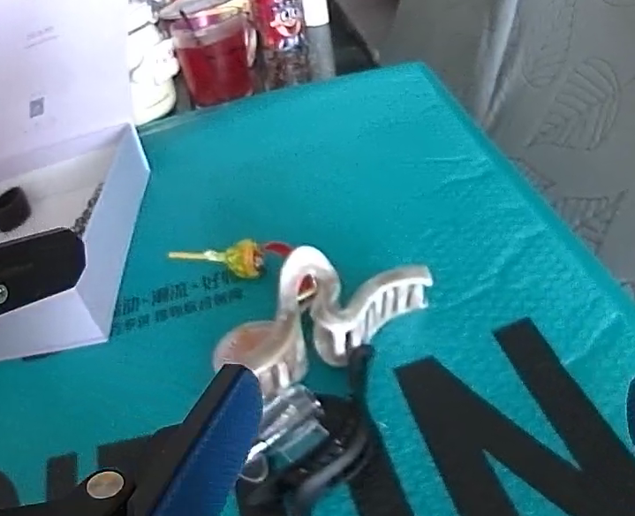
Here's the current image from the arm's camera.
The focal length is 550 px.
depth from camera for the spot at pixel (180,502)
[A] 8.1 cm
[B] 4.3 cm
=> [A] 8.1 cm
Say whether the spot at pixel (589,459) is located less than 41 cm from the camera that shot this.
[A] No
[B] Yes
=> [B] Yes
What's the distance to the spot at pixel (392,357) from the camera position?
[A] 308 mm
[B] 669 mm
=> [A] 308 mm
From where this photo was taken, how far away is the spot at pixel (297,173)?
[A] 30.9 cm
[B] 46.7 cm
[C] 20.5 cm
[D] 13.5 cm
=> [B] 46.7 cm
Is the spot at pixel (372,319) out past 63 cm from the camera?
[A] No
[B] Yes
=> [A] No
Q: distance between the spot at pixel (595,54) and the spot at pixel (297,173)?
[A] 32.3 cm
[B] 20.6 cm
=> [A] 32.3 cm
